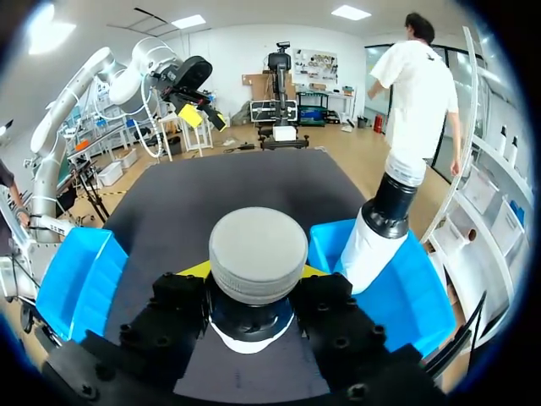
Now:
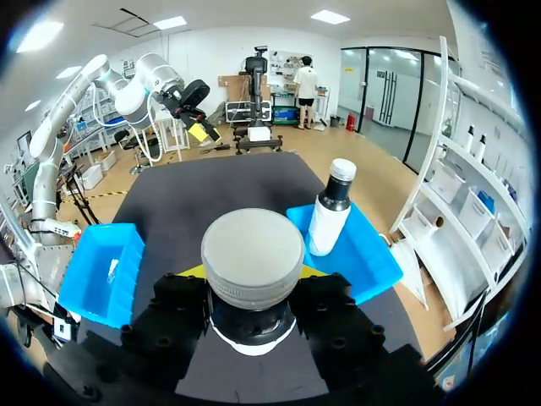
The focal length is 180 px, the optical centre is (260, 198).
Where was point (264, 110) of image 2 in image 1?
[289, 109]
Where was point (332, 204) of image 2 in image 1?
[384, 224]
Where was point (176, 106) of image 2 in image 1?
[167, 87]
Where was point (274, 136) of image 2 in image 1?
[300, 136]
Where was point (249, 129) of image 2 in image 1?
[274, 129]
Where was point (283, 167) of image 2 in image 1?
[309, 167]
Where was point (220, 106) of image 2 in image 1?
[244, 106]
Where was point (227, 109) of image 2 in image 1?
[252, 108]
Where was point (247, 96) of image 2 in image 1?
[271, 94]
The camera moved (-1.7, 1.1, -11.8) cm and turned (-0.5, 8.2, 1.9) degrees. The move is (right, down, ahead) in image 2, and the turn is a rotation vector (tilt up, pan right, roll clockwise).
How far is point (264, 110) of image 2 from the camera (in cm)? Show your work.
Same point in image 1: (289, 109)
Lens distortion: too large to triangulate
Depth ≈ 331.7 cm
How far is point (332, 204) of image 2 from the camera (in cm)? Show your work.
Same point in image 1: (384, 224)
Lens distortion: too large to triangulate
Depth ≈ 27.3 cm
